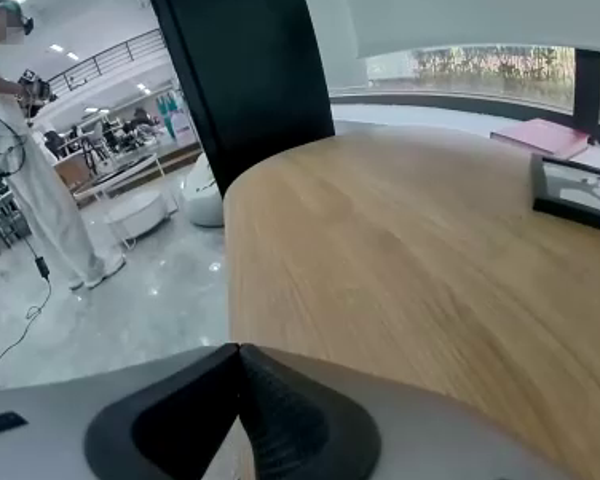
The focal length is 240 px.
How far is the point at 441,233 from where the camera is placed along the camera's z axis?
0.22 meters

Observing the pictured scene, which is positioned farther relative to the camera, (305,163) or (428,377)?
(305,163)

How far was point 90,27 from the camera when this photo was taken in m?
2.25

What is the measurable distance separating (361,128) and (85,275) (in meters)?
1.51

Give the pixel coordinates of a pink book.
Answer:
[544,137]

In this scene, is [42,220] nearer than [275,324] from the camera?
No

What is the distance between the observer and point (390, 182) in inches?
12.60

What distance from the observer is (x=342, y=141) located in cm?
52.7

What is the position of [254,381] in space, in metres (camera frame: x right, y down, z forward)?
(-0.016, 0.057, 0.087)

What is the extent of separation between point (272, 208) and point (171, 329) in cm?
67.3

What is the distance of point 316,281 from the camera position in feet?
0.67

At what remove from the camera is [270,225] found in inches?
11.45

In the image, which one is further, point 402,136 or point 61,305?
point 61,305

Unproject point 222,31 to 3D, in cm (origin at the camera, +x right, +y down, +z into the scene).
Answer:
(-16.3, -51.5, 45.4)

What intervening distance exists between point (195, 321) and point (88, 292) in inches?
31.17

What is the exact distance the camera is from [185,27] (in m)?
0.42

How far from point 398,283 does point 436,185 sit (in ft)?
0.57

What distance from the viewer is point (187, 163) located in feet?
9.17
